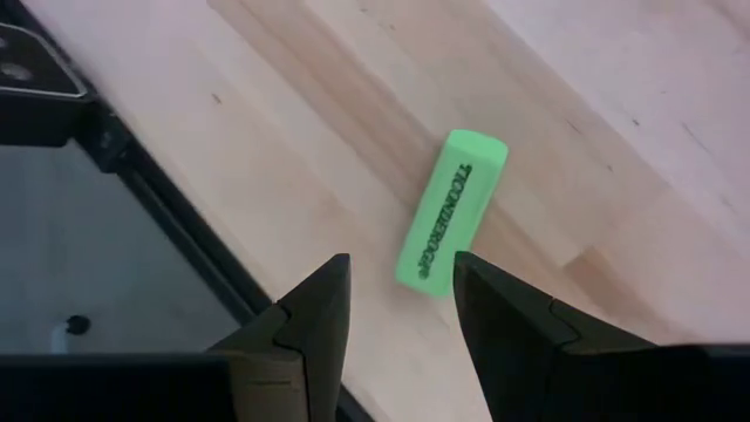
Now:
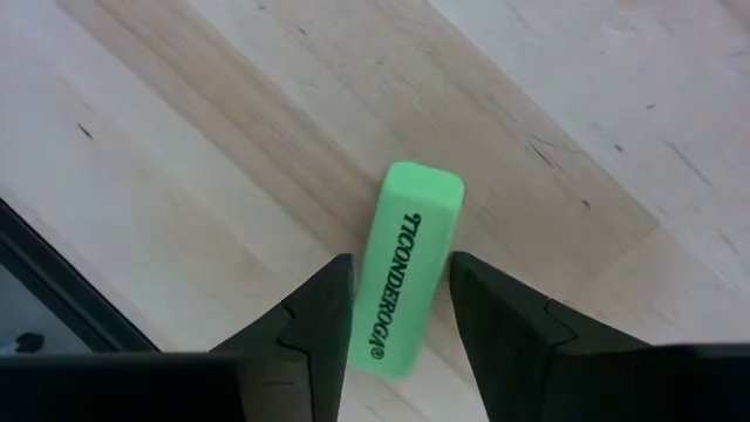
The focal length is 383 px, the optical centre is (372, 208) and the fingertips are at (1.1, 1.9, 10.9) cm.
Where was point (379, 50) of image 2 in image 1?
[451, 44]
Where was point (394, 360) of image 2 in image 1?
[437, 281]
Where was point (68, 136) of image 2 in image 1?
[201, 100]
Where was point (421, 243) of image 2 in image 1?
[469, 188]
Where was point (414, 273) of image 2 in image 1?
[461, 210]
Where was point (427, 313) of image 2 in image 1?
[469, 243]
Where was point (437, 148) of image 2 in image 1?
[490, 120]
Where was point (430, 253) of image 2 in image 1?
[476, 196]
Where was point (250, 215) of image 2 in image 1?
[335, 164]
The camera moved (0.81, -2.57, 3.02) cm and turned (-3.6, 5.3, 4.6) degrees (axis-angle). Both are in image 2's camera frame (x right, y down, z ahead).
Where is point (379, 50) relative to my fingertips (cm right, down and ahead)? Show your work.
In image 1: (451, 44)
Lens distortion: small
Corrected for the turn = (451, 44) rotated by (3.6, -5.3, -4.6) degrees = (402, 13)
Disparity in y = 13 - 50 = -37 px
Pixels from centre = 13 - 208 = -195 px
Depth = (focal length * move down - pixels from centre * move ahead) / disparity = (383 * (-2.57) - (-195) * 3.02) / (-37) = (-984.31 - (-588.9)) / (-37) = -395.41 / (-37) = 10.7 cm
Right of the camera = (x - centre x) * depth / focal length = (379 - 372) * 10.7 / 383 = 0.2 cm
Down from the camera = (y - centre y) * depth / focal length = (50 - 208) * 10.7 / 383 = -4.4 cm
From the fingertips = (right, down, depth) - fingertips = (0.2, -4.4, 10.7) - (1.1, 1.9, 10.9) = (-0.9, -6.3, -0.2) cm
If I closed now, would that point be between the fingertips? no
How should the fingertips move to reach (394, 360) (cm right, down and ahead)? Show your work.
In image 1: (437, 281)
Lens distortion: small
Corrected for the turn = (437, 281) rotated by (3.6, -5.3, -4.6) degrees = (405, 252)
Disparity in y = 252 - 360 = -108 px
Pixels from centre = 252 - 208 = 44 px
Depth = (focal length * move down - pixels from centre * move ahead) / disparity = (383 * (-2.57) - 44 * 3.02) / (-108) = (-984.31 - 132.88) / (-108) = -1117.19 / (-108) = 10.3 cm
Right of the camera = (x - centre x) * depth / focal length = (394 - 372) * 10.3 / 383 = 0.6 cm
Down from the camera = (y - centre y) * depth / focal length = (360 - 208) * 10.3 / 383 = 4.1 cm
From the fingertips = (right, down, depth) - fingertips = (0.6, 4.1, 10.3) - (1.1, 1.9, 10.9) = (-0.5, 2.2, -0.6) cm
If I closed now, would that point be between the fingertips? no
